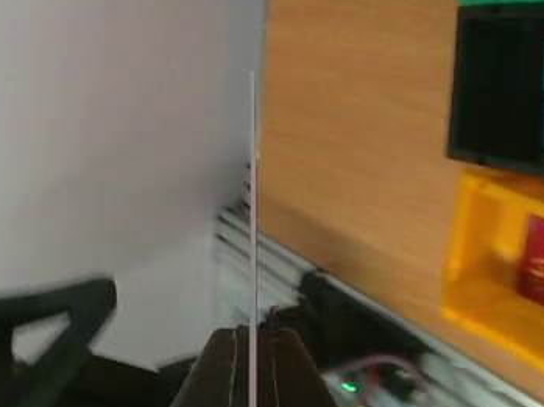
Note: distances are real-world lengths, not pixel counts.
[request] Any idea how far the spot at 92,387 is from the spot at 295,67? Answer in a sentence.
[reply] As the crow flies, the spot at 92,387 to the spot at 295,67 is 55.3 cm.
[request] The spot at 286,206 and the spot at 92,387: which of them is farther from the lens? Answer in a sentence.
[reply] Of the spot at 286,206 and the spot at 92,387, the one with the larger depth is the spot at 286,206.
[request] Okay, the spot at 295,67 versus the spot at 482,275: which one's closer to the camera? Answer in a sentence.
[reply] Between the spot at 295,67 and the spot at 482,275, the one that comes first in depth is the spot at 482,275.
